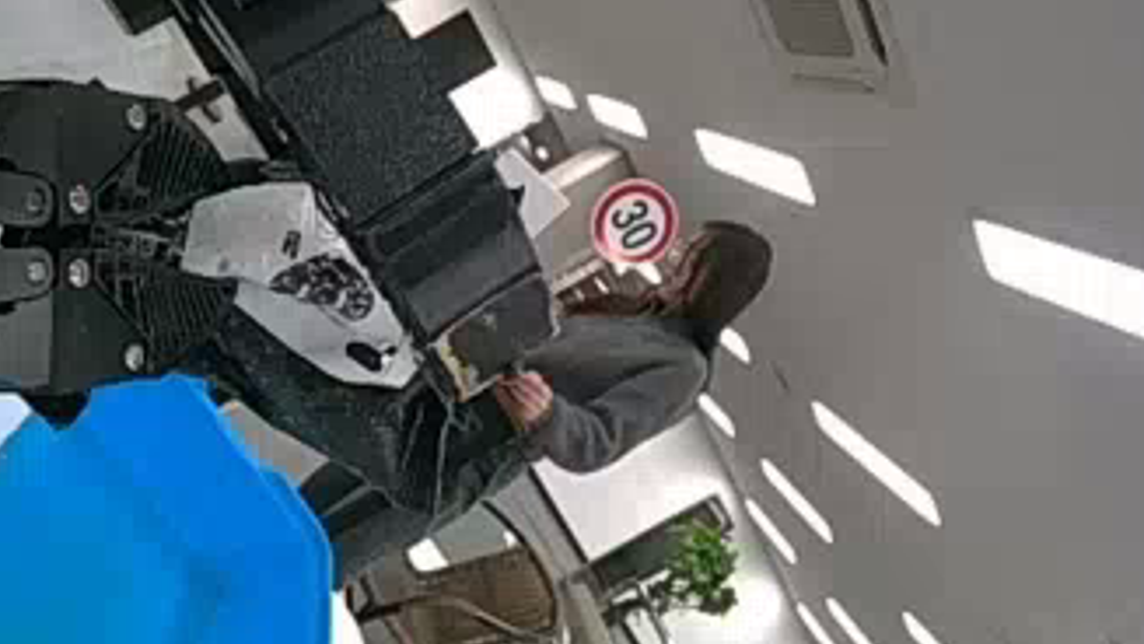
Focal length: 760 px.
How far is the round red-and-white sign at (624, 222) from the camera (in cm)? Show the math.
Real size ≈ 44.1 cm
Endpoints: (592, 222), (676, 222)
Size in the image = 676 - 592 = 84 px
Distance = focal length · real size / size in the image = 760 · 44.1 / 84 = 399.0 cm
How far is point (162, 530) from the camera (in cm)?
50.1
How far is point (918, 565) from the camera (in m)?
5.23
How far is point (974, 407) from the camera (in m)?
3.69
